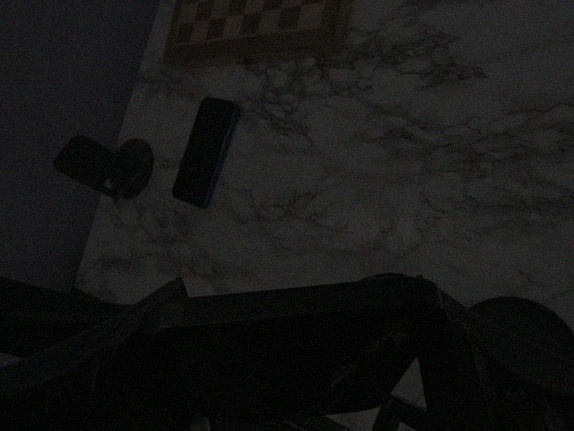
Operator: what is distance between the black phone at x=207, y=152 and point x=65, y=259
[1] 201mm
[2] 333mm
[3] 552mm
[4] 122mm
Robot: [2] 333mm
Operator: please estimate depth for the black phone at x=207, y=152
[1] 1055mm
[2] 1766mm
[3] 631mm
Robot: [3] 631mm
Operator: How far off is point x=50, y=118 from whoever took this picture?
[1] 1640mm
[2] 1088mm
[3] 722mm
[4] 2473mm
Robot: [3] 722mm
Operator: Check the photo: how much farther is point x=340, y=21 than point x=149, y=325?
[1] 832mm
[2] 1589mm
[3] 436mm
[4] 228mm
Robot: [3] 436mm
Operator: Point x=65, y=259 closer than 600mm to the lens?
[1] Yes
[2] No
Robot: [2] No
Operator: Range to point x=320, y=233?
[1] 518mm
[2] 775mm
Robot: [1] 518mm
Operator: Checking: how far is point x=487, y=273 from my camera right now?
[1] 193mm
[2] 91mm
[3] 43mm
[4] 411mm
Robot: [4] 411mm
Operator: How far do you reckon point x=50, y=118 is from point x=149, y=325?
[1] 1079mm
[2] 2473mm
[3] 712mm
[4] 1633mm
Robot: [3] 712mm
